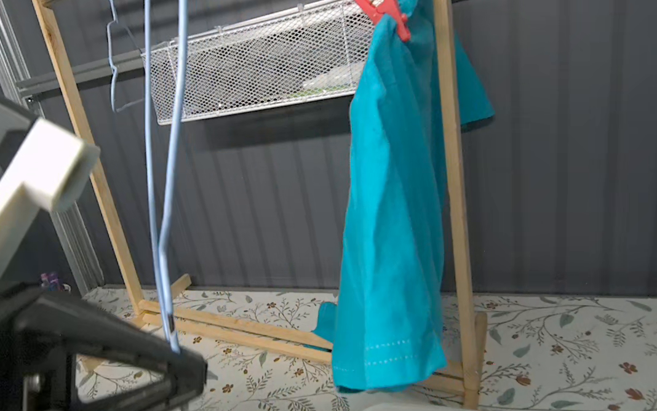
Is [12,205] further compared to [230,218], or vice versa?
[230,218]

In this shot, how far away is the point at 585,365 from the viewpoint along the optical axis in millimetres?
562

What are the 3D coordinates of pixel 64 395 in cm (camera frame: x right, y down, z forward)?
(-11.5, 7.7, 16.6)

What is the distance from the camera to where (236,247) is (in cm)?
84.8

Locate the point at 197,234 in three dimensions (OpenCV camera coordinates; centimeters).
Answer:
(-28.8, 5.7, 86.0)

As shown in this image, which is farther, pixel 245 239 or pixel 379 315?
pixel 245 239

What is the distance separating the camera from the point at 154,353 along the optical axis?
0.175 m

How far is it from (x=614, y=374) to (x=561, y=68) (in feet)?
1.196

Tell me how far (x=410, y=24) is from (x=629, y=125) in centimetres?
46.7

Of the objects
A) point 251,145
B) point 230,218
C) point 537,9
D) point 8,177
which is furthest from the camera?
point 230,218

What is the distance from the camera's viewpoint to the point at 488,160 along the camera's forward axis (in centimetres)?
66.7

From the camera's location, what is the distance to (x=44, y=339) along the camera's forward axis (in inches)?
5.97

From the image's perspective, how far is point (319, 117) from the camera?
0.704 meters

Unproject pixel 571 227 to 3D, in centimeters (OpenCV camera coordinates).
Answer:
(35.9, 3.0, 67.7)

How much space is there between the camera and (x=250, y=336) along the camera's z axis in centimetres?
66.9

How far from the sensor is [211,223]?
84.2 cm

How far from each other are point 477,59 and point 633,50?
0.179m

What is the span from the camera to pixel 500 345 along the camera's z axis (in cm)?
61.1

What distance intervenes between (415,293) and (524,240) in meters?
0.552

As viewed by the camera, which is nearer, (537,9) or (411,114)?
(411,114)

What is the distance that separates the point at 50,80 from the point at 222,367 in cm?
64.7

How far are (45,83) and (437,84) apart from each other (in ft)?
2.658

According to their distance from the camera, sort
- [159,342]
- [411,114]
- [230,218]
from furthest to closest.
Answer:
[230,218] > [411,114] > [159,342]
